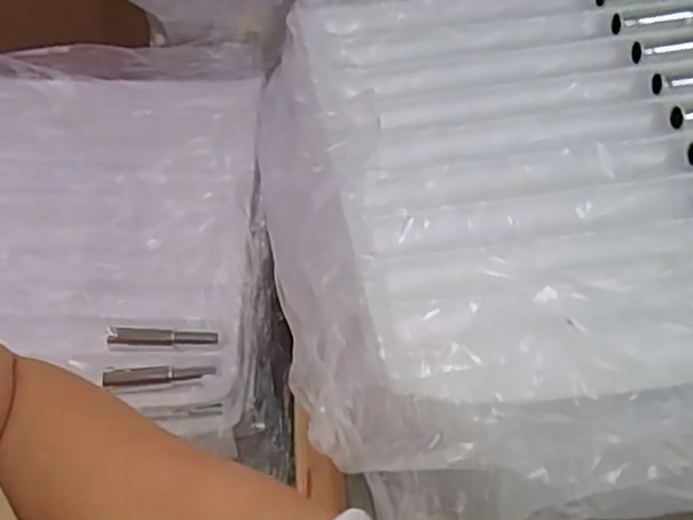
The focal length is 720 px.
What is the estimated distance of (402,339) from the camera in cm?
34.6

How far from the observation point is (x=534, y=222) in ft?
1.317

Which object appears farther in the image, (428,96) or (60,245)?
(60,245)

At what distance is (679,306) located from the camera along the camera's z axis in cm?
37.1

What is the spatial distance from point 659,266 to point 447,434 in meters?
0.167

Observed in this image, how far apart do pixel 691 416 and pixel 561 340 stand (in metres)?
0.064

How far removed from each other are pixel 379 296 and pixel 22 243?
1.087 feet

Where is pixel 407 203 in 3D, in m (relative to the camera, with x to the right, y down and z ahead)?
(0.034, -0.032, 0.404)

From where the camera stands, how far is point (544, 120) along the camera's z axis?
17.54 inches

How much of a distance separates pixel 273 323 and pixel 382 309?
243mm

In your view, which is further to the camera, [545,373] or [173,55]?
[173,55]

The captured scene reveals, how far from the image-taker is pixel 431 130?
1.427 feet

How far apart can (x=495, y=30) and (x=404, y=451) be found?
313 mm

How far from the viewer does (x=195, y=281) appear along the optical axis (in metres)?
0.531

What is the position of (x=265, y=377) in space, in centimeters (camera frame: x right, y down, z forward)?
(-6.4, 9.2, 55.8)

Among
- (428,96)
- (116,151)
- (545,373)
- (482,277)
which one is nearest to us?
(545,373)

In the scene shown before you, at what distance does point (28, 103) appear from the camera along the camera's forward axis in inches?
24.52

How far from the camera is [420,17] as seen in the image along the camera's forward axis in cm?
49.0

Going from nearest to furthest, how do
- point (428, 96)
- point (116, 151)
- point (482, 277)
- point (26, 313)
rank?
point (482, 277) → point (428, 96) → point (26, 313) → point (116, 151)

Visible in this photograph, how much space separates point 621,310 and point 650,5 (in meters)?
0.250

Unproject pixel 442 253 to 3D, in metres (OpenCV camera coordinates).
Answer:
(0.051, -0.003, 0.383)

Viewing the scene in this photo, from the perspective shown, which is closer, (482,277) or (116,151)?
(482,277)

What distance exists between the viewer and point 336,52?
0.465 metres
